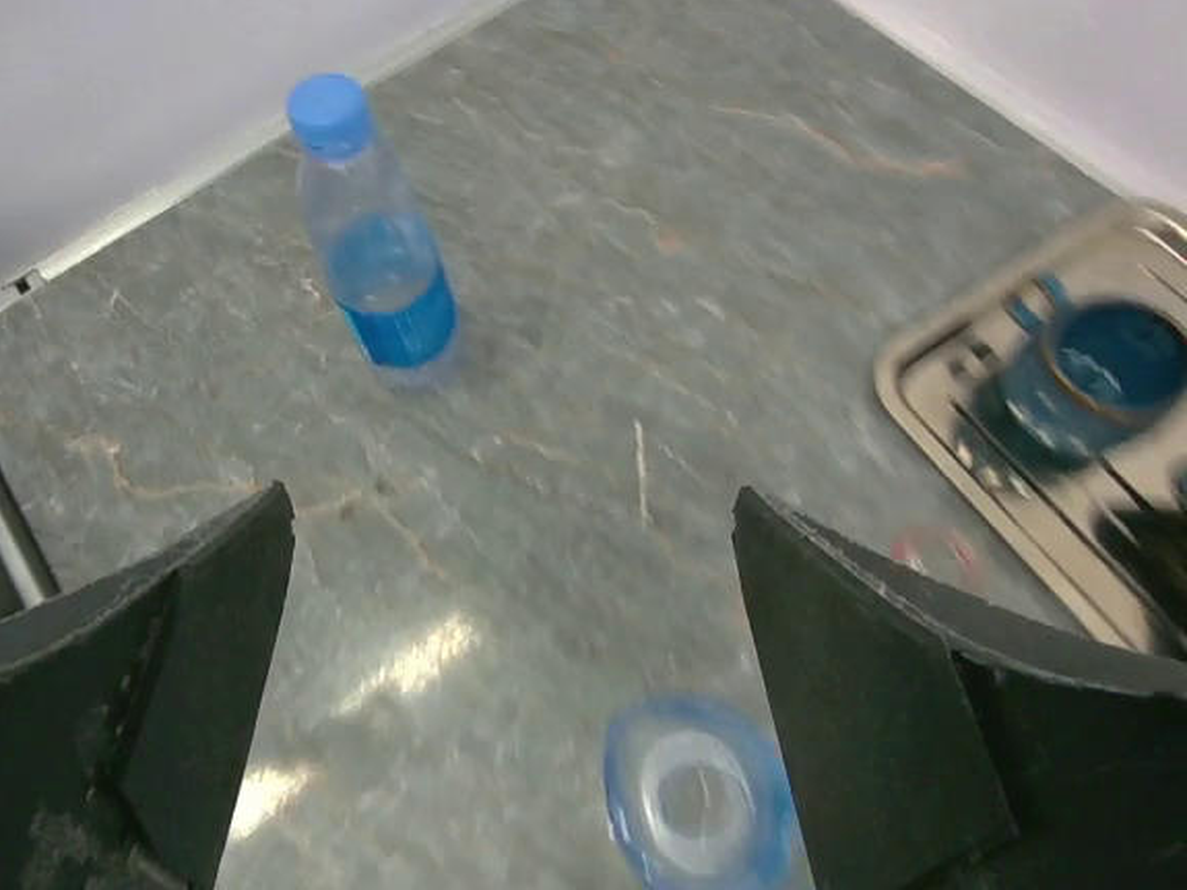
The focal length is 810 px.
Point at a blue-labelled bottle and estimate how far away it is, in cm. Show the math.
Pixel: (376, 248)
Edges: (317, 250), (420, 212)
Apparent size = √((420 − 317)² + (250 − 212)²) = 110 px
Physical size ≈ 5.4 cm
Depth = focal length × physical size ÷ apparent size = 810 × 5.4 ÷ 110 = 39.8 cm
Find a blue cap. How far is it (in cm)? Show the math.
Pixel: (331, 124)
Edges: (319, 74), (340, 158)
Apparent size = √((340 − 319)² + (158 − 74)²) = 87 px
Physical size ≈ 3.5 cm
Depth = focal length × physical size ÷ apparent size = 810 × 3.5 ÷ 87 = 32.6 cm
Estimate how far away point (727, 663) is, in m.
0.433
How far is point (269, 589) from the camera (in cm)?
13.5
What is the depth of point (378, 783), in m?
0.417
